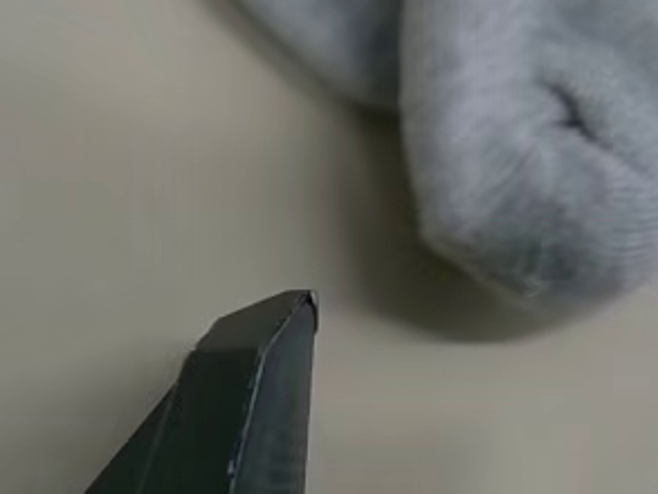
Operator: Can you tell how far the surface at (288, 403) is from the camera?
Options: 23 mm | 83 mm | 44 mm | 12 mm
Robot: 83 mm
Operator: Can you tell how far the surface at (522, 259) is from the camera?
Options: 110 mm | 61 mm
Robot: 110 mm
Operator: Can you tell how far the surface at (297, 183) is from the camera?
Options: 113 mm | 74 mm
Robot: 113 mm
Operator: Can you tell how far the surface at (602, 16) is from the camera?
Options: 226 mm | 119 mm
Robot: 119 mm
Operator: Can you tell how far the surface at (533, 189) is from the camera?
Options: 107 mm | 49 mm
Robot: 107 mm
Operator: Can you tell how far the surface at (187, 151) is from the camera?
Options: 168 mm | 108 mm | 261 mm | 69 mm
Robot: 108 mm
